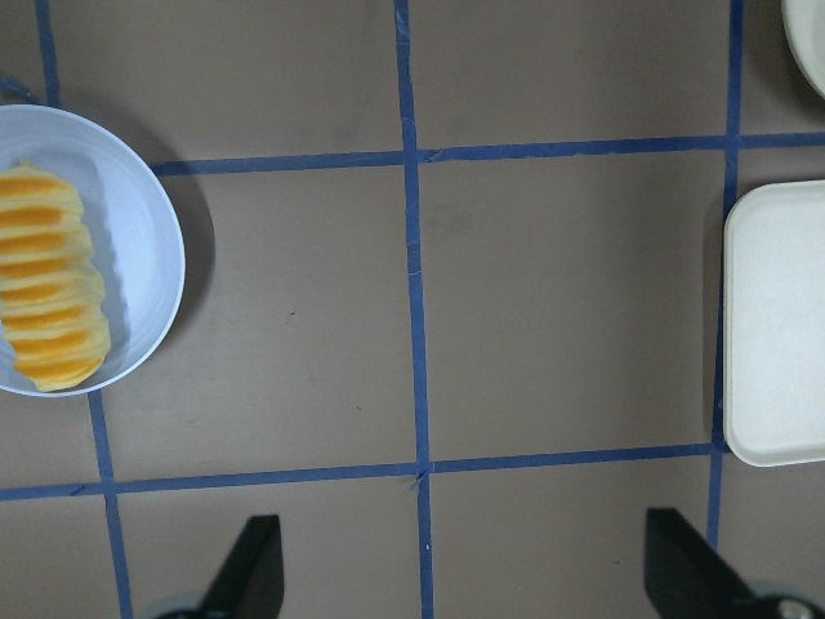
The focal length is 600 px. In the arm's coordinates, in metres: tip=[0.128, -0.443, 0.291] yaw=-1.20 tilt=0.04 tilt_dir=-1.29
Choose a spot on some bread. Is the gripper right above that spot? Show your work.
Bread: at (56, 325)
Spot straight below the gripper: (415, 341)
Error right in the picture ≈ -0.239 m
Error up in the picture ≈ 0.026 m
Picture right, in the arm's axes = (cos(yaw), sin(yaw)) = (cos(-1.20), sin(-1.20)) = (0.362, -0.932)
Picture up, in the arm's axes = (-sin(yaw), cos(yaw)) = (0.932, 0.362)
Move = error right × picture right + error up × picture up = -0.239 × (0.362, -0.932) + 0.026 × (0.932, 0.362) = (-0.062, 0.232) m
Goal = tip + move = (0.128, -0.443) + (-0.062, 0.232) = (0.066, -0.211) m
Distance to move = √((-0.062)² + 0.232²) = 0.240 m
Lined up (within 0.02 m)? 0.240 ≥ 0.02, so no
